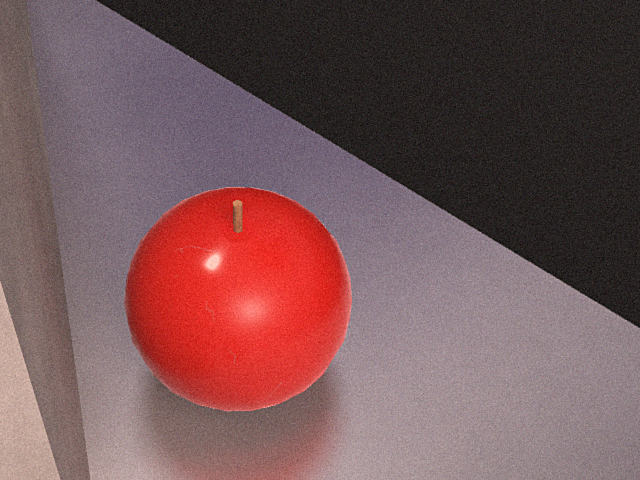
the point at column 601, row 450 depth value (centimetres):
30.1
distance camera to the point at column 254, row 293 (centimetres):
26.3
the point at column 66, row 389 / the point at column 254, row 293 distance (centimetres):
5.3
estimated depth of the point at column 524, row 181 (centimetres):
77.8
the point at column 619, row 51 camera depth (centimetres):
65.3
